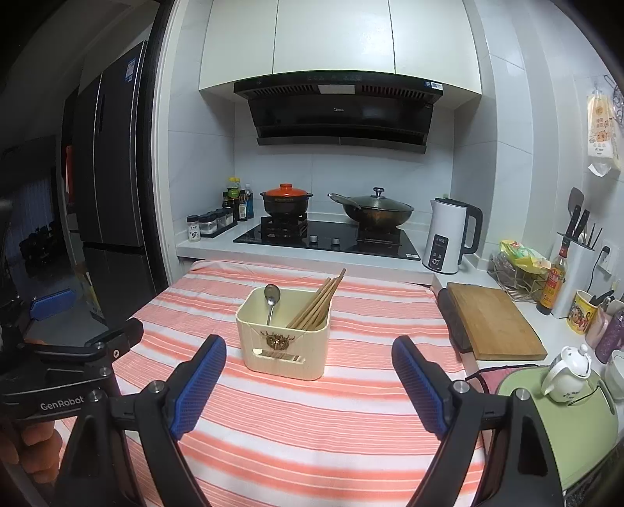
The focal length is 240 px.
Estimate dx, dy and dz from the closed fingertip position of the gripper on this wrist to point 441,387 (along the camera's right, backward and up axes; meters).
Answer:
(0.053, 0.051, -0.011)

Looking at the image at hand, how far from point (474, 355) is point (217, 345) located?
483 mm

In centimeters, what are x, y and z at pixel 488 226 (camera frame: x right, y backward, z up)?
(68.9, -72.5, 16.5)

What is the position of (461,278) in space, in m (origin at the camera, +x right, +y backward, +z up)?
(0.527, -0.708, -0.029)

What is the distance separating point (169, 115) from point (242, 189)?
0.699 meters

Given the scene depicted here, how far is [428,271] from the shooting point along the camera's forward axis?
75.8 centimetres

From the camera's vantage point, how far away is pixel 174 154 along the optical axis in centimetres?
83.2

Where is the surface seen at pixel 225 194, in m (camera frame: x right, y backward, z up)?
(-0.463, -1.241, 0.417)

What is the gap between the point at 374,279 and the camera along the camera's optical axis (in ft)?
2.621

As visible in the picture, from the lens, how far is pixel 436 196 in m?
1.179

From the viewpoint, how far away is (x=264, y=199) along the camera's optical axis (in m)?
1.059

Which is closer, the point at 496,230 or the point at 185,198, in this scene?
the point at 496,230

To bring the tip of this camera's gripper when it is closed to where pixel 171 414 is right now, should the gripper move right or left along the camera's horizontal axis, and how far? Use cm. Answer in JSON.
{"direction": "left", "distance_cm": 5.2}

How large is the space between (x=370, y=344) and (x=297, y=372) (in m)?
0.188

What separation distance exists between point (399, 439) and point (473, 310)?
1.220ft

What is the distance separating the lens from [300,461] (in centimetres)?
27.0

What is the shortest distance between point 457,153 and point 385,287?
0.895 metres

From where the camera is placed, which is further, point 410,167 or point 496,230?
point 410,167

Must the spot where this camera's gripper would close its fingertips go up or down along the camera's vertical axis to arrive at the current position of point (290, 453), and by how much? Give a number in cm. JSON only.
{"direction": "down", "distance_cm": 23.7}

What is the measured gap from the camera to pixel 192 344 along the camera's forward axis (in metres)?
0.479

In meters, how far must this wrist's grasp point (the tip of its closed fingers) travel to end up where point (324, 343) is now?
0.290

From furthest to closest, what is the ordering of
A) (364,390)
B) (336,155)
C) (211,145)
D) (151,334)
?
(336,155), (211,145), (151,334), (364,390)

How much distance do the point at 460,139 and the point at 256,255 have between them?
3.778 feet

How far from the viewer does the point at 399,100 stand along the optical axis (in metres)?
0.839

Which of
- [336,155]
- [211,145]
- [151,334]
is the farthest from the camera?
[336,155]

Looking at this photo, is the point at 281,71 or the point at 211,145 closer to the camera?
the point at 281,71

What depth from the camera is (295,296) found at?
0.498 meters
